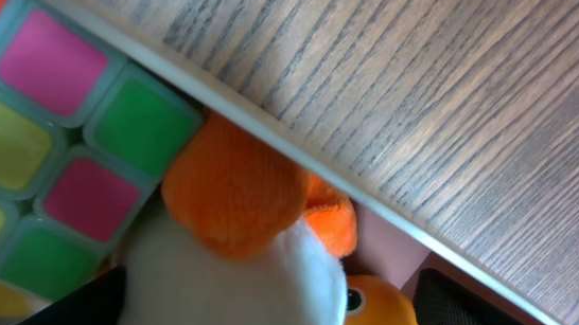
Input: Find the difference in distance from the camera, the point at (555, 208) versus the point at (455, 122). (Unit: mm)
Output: 30
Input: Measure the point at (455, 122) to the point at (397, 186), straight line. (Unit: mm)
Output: 38
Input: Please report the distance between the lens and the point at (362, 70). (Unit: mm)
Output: 137
